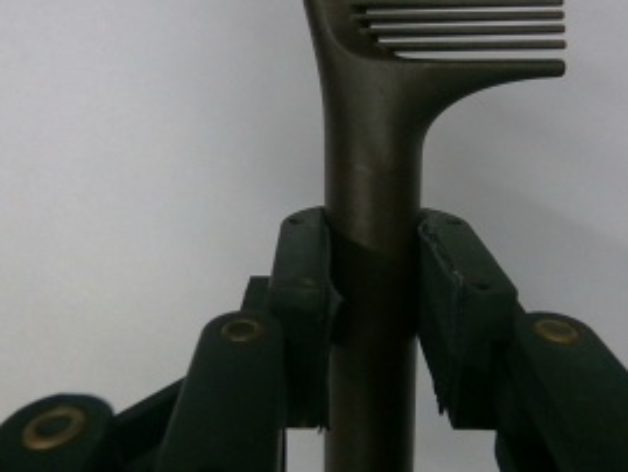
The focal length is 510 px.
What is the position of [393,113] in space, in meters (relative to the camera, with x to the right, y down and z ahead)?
(0.012, -0.019, 0.078)

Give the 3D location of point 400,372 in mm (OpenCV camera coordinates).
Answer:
(15, 23, 85)

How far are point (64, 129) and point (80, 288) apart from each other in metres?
0.059

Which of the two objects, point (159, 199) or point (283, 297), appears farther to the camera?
point (159, 199)

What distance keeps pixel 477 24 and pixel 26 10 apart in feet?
0.601

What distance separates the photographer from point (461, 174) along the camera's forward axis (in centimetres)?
17.2

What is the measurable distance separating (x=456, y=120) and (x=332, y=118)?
0.348ft

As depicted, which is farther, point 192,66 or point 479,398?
point 192,66

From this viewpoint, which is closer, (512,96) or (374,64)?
(374,64)

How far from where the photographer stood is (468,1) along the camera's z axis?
0.257 ft

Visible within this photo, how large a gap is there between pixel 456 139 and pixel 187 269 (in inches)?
4.10

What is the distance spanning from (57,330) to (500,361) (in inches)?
6.57

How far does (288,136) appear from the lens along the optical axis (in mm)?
179

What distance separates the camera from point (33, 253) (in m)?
0.187

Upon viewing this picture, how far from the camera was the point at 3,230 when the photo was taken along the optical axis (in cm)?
18.8

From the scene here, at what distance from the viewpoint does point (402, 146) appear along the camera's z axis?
0.261ft

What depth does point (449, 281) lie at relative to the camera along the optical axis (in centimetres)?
6.8

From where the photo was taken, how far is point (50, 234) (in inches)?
7.35

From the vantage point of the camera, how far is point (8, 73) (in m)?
0.191

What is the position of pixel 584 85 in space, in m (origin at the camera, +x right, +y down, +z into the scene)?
(0.093, -0.052, 0.169)

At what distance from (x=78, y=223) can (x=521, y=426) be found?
6.63 inches
